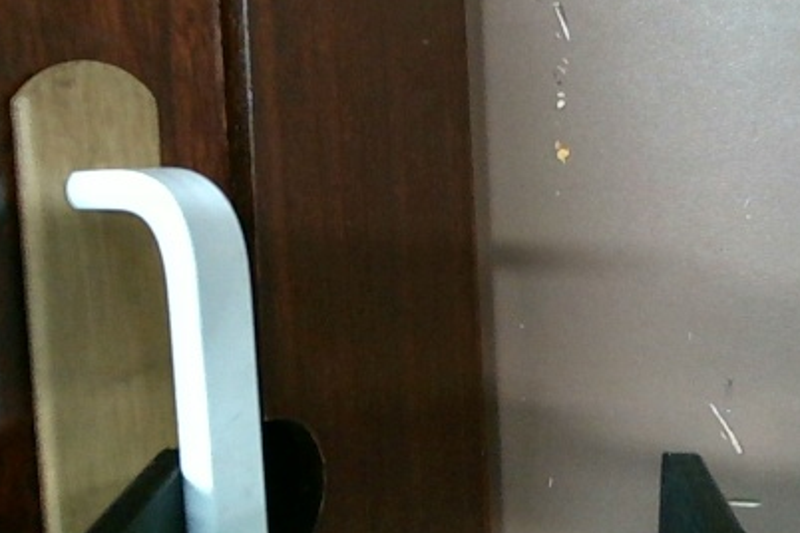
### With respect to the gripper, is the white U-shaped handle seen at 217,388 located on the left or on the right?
left

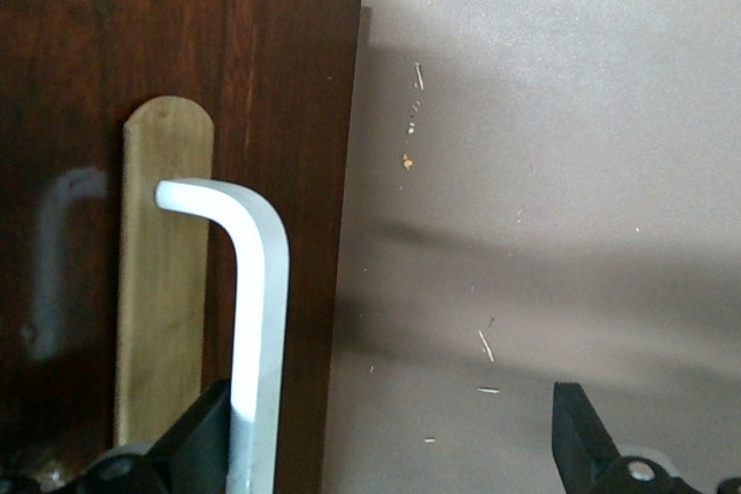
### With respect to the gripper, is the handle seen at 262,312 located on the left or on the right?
left

